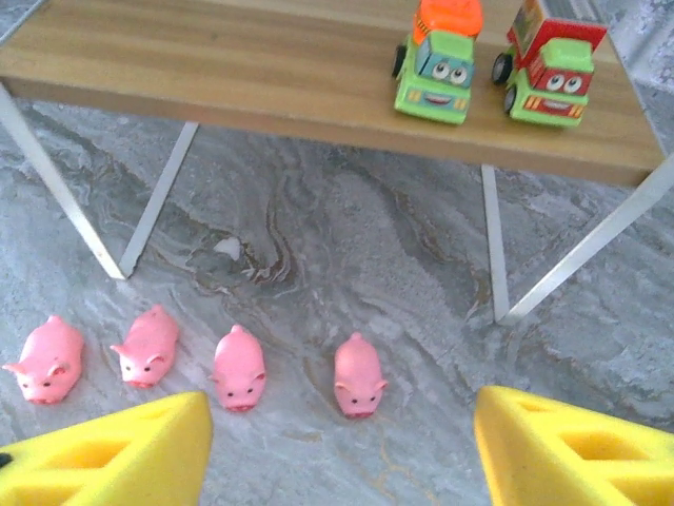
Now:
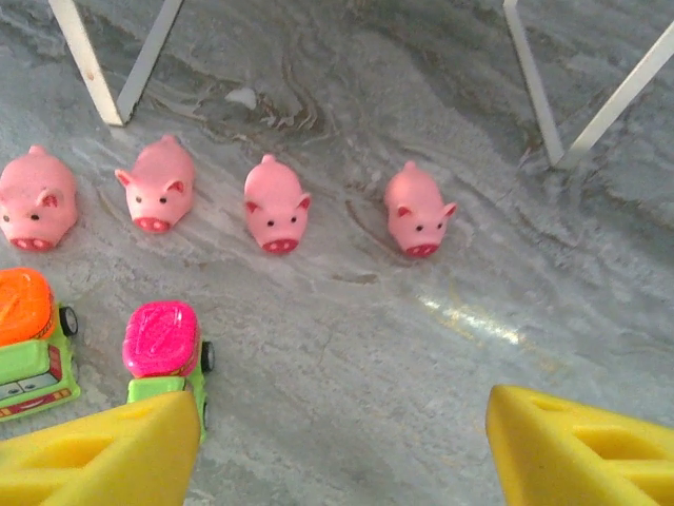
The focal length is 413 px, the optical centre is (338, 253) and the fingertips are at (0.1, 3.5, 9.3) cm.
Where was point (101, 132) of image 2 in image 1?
[109, 284]
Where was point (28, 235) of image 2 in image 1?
[41, 397]
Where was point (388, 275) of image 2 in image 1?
[329, 433]
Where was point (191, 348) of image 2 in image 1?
out of view
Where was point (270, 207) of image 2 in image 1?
[231, 379]
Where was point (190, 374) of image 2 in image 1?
out of view
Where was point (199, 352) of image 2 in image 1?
out of view
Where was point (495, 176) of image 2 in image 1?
[441, 331]
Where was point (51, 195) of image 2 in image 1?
[59, 367]
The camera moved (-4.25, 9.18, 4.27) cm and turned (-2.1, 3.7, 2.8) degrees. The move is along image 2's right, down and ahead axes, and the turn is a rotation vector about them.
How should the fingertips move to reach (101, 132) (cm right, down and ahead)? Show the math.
Match in image 1: (109, 284)
Lens distortion: small
Corrected for the turn = (109, 284) rotated by (2.1, -3.7, -2.8) degrees = (75, 282)
Parallax in y = 282 - 132 = 150 px
Pixels from centre = 282 - 253 = 29 px
Depth = (focal length · move down - pixels from centre · move ahead) / parallax = (413 · 9.18 - 29 · 4.27) / 150 = (3791.34 - 123.83) / 150 = 3667.51 / 150 = 24.5 cm
Right of the camera ≈ -14.2 cm
Down from the camera ≈ -7.3 cm
Offset = (right, down, depth) - fingertips = (-14.2, -7.3, 24.5) - (0.1, 3.5, 9.3) = (-14.3, -10.8, 15.2) cm
Would the fingertips close on that exact spot? no
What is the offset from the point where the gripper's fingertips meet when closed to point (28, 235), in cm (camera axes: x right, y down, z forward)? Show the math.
Match in image 1: (41, 397)
Lens distortion: small
Corrected for the turn = (41, 397) rotated by (2.1, -3.7, -2.8) degrees = (10, 402)
Parallax in y = 402 - 235 = 167 px
Pixels from centre = 402 - 253 = 149 px
Depth = (focal length · move down - pixels from centre · move ahead) / parallax = (413 · 9.18 - 149 · 4.27) / 167 = (3791.34 - 636.23) / 167 = 3155.11 / 167 = 18.9 cm
Right of the camera ≈ -14.4 cm
Down from the camera ≈ -0.8 cm
Offset = (right, down, depth) - fingertips = (-14.4, -0.8, 18.9) - (0.1, 3.5, 9.3) = (-14.5, -4.3, 9.6) cm
Would the fingertips close on that exact spot? no
